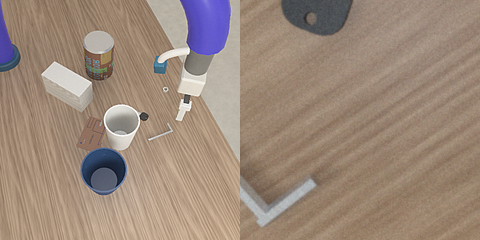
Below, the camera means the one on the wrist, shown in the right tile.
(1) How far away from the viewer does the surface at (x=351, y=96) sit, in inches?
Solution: about 5.9 inches
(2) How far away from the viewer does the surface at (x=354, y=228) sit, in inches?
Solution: about 6.3 inches
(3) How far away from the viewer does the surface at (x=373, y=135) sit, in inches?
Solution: about 6.0 inches
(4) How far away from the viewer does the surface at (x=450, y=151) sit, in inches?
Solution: about 5.9 inches
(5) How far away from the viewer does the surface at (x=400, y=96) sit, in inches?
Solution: about 5.8 inches
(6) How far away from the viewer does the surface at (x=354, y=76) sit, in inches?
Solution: about 5.9 inches
